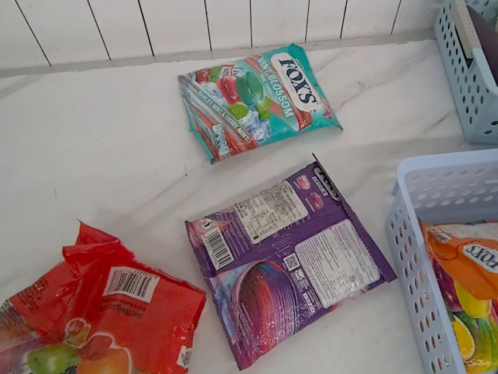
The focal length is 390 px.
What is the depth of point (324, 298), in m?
0.338
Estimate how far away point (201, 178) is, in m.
0.416
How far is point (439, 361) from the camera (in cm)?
29.6
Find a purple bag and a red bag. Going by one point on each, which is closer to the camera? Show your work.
Purple bag: pixel (286, 252), depth: about 35.1 cm
Red bag: pixel (98, 327), depth: about 28.8 cm
Depths: 28.8 < 35.1
Answer: red bag
